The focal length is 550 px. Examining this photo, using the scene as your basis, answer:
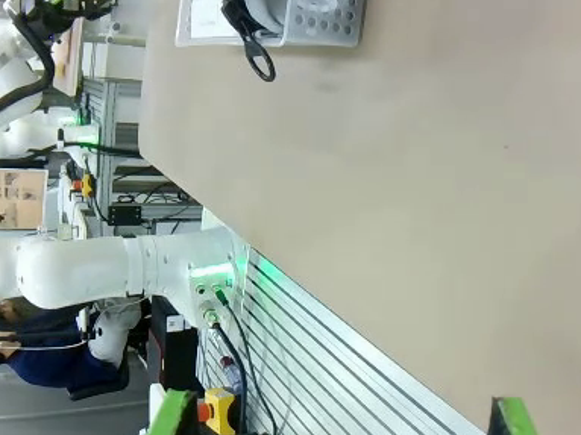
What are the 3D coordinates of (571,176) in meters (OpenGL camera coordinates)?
(0.150, 0.023, -0.271)

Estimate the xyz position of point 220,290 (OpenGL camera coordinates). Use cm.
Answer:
(-11.2, -11.6, -87.7)

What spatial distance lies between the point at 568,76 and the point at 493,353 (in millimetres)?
172

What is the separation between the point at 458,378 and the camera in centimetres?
34.5

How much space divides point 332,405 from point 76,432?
7.922 feet

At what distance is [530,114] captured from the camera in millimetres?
291

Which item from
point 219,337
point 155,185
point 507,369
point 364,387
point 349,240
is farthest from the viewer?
point 155,185

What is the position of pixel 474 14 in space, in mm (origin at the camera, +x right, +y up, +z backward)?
(114, 129, -320)

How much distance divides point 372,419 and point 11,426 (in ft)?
8.51

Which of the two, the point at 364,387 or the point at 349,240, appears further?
the point at 364,387

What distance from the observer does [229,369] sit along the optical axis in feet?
2.98

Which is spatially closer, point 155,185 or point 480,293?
point 480,293

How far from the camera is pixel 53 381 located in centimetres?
203.1

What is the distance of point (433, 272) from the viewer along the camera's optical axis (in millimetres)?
371

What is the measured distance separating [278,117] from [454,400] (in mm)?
323

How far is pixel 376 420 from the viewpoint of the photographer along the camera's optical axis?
1.946ft

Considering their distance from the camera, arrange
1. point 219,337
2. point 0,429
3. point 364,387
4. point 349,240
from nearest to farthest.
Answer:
point 349,240 < point 364,387 < point 219,337 < point 0,429

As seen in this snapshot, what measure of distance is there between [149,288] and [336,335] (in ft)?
1.16

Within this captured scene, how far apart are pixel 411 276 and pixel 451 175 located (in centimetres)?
8.1

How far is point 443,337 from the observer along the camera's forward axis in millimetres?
359

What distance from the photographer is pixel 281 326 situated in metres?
0.78

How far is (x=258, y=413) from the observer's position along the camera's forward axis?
2.785 ft

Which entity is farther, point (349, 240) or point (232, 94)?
point (232, 94)
